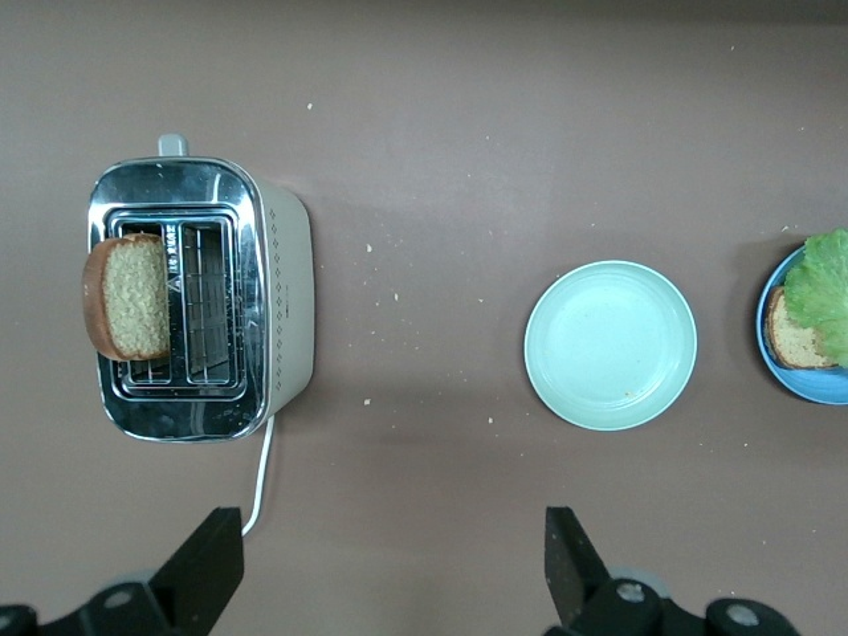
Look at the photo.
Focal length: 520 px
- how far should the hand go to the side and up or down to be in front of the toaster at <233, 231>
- Left: 15.2 cm, then up: 11.6 cm
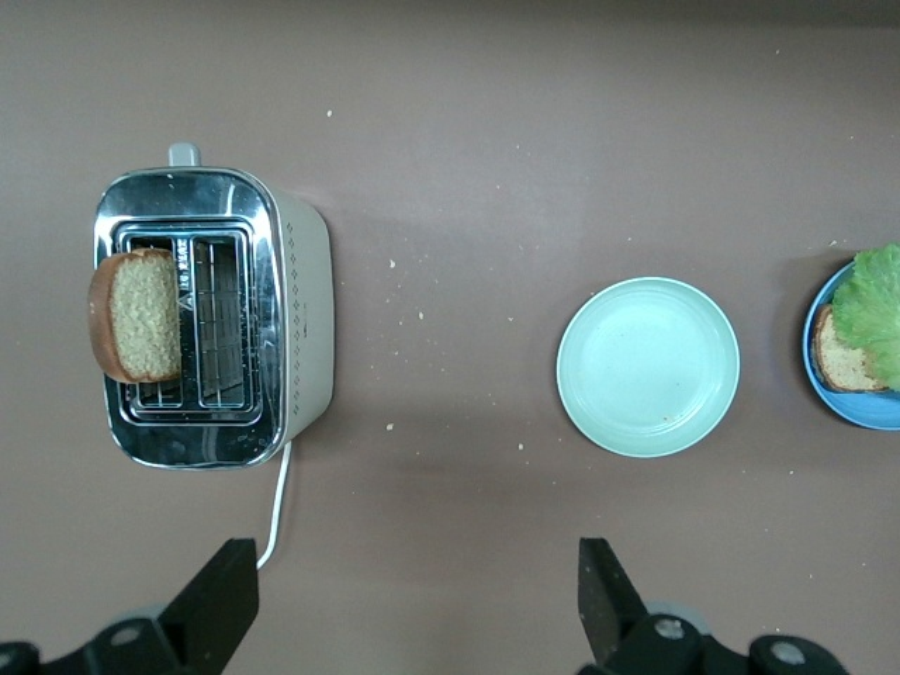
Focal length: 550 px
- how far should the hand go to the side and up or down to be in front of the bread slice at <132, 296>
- Left: 23.4 cm, then up: 7.6 cm
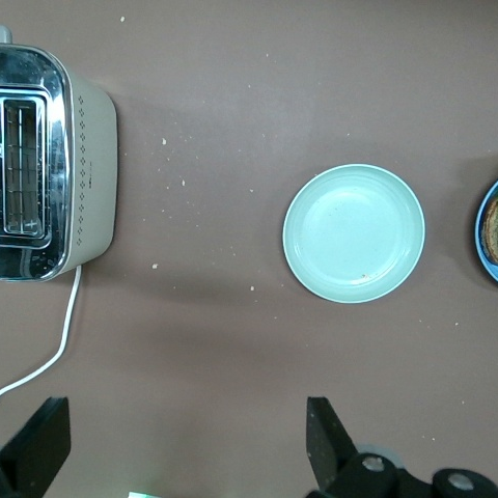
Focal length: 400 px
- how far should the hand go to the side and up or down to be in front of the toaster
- Left: 20.1 cm, then up: 17.1 cm
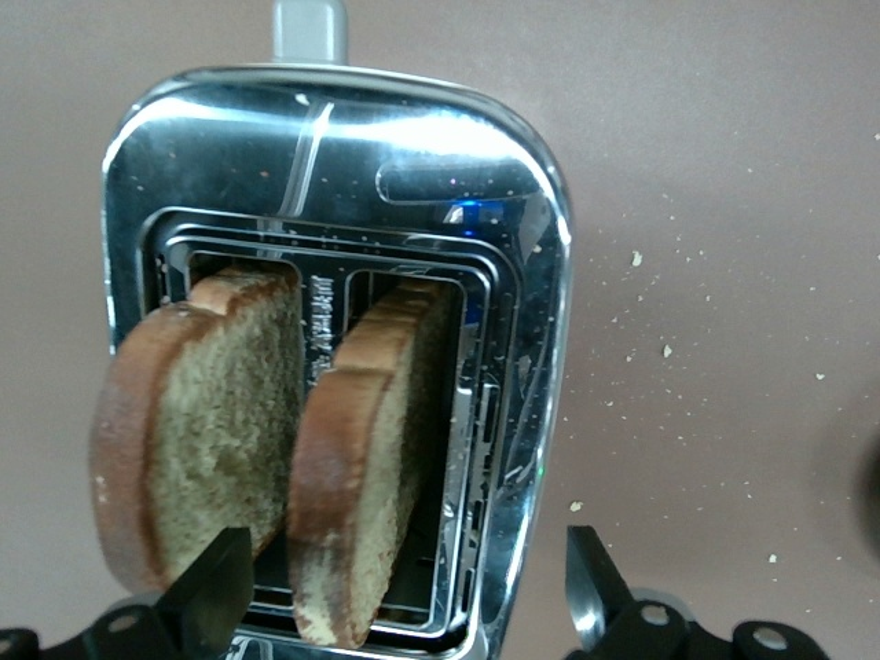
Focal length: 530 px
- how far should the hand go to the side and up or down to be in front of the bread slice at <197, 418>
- Left: 6.1 cm, then up: 3.9 cm
